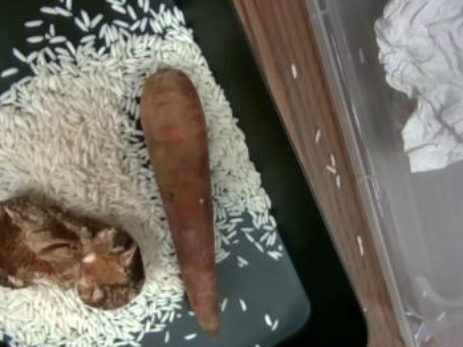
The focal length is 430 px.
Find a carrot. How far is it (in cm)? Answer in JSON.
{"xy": [171, 109], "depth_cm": 17.3}
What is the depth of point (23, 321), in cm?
19.5
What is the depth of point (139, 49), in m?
0.19
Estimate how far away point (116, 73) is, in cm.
18.7
